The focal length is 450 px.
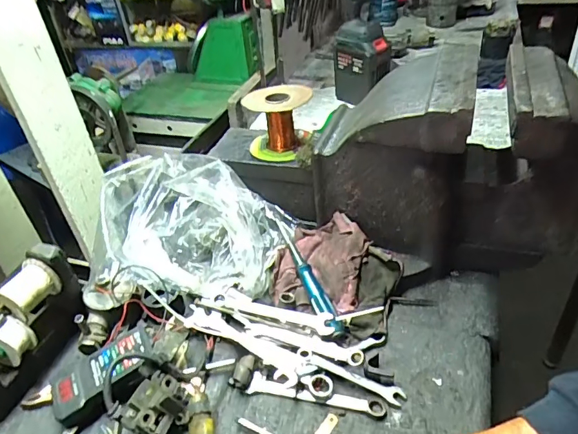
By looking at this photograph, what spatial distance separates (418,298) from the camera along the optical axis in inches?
23.89

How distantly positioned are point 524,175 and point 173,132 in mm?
1036

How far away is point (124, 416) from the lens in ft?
1.520

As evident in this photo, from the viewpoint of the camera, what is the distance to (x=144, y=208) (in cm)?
66.7

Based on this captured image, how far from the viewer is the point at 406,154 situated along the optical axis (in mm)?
516

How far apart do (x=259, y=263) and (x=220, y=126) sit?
1.447 ft

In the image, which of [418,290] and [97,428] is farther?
[418,290]

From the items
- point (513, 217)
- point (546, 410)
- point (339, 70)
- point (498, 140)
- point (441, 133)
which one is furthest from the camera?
point (339, 70)

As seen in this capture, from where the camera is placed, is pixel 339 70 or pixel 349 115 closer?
pixel 349 115

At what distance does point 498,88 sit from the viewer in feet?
3.392

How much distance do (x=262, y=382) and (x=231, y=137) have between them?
37.6 centimetres

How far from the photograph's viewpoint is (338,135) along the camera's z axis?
0.618 m

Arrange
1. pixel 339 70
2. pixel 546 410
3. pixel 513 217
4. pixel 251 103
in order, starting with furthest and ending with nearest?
pixel 339 70, pixel 251 103, pixel 513 217, pixel 546 410

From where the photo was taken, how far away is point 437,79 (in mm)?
525

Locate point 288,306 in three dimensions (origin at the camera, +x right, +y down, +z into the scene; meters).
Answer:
(0.000, 0.115, 0.581)

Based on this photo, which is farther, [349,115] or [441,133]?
[349,115]

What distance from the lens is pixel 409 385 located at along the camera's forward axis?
1.703ft

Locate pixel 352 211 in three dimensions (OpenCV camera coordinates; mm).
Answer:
(87, -8, 622)

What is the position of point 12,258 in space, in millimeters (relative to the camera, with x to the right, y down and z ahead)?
(-614, 91, 1004)

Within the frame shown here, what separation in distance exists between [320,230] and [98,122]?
584 mm

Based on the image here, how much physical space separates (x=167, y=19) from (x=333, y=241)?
1.368m

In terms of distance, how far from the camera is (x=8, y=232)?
3.246 feet

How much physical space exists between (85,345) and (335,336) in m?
0.307
